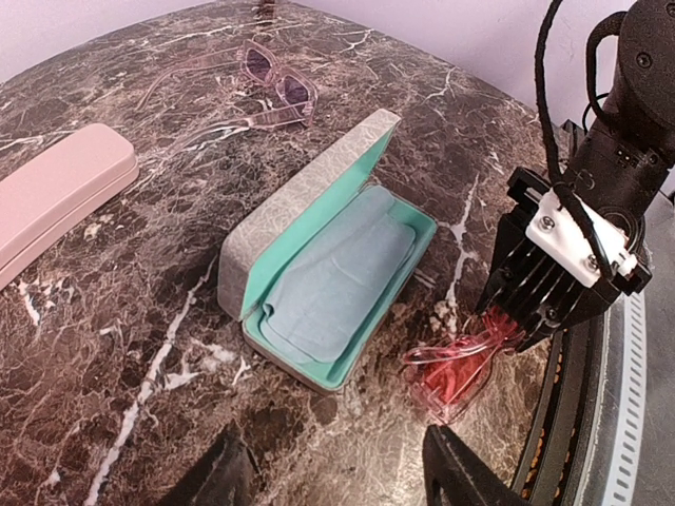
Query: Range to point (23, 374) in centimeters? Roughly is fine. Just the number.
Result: 15
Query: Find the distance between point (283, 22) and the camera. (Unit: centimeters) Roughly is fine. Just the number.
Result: 53
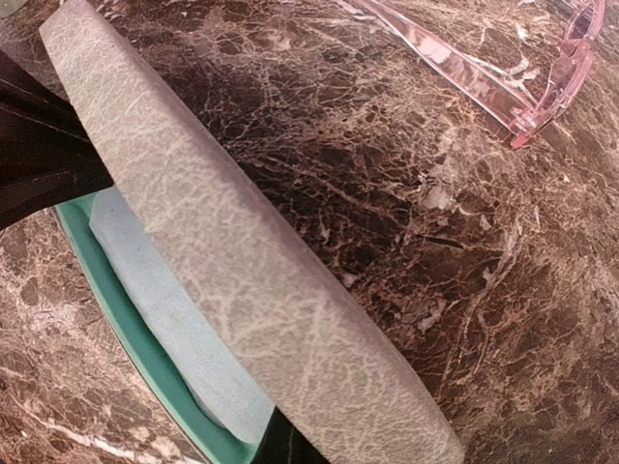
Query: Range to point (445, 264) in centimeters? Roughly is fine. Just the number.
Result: 13
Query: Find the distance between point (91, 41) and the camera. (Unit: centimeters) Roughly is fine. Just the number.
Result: 6
